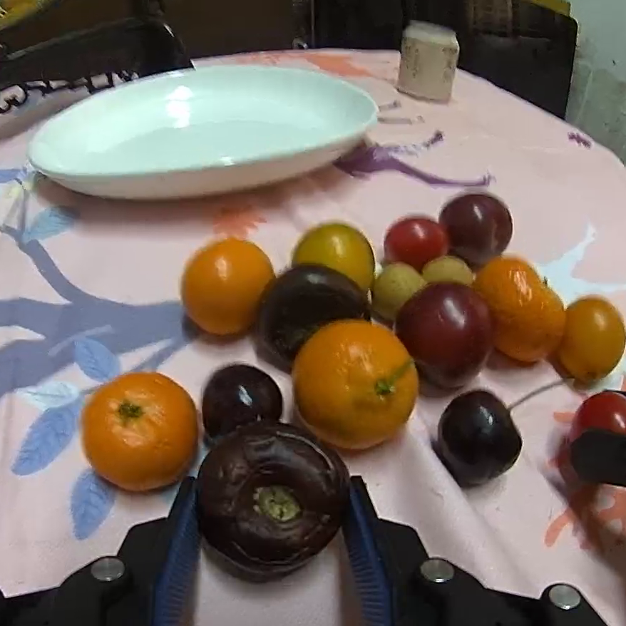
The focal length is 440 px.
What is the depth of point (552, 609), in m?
0.060
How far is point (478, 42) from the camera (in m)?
1.404
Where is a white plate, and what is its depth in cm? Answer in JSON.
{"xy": [217, 127], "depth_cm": 31.1}
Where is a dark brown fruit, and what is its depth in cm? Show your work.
Position in the image: (272, 490)
Edges: (214, 551), (322, 443)
Apparent size = √((322 - 214)² + (551 - 443)²) = 153 px
Real size ≈ 4.0 cm
Depth = focal length · real size / apparent size = 440 · 4.0 / 153 = 11.5 cm
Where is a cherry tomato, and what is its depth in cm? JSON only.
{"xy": [414, 239], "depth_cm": 18.9}
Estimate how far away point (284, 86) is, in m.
0.339
